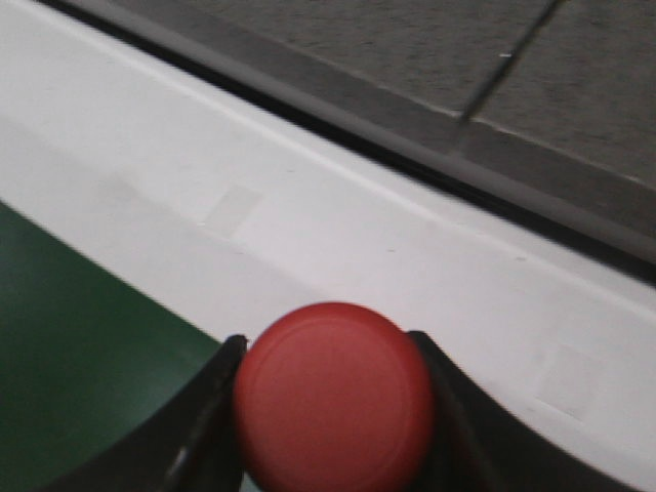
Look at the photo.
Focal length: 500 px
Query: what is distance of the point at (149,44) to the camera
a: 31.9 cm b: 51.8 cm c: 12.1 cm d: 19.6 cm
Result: b: 51.8 cm
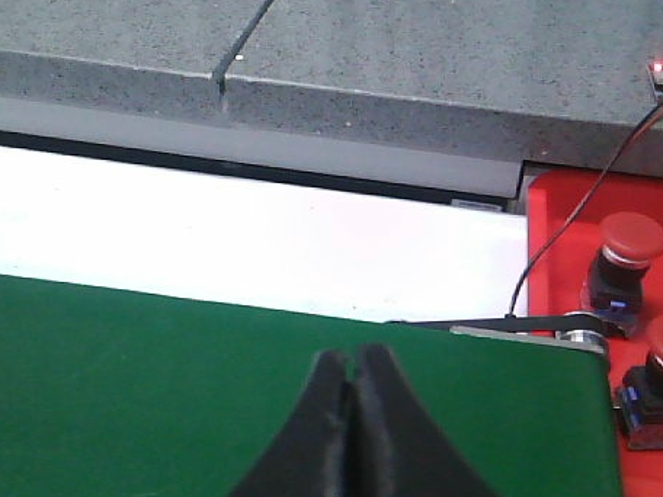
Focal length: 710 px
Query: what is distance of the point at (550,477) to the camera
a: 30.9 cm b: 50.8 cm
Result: a: 30.9 cm
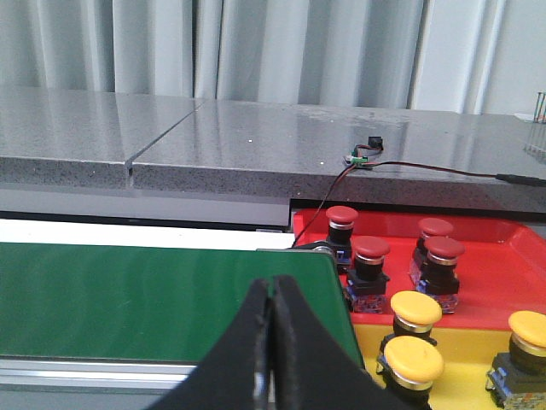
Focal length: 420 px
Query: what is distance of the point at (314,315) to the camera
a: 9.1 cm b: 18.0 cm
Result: a: 9.1 cm
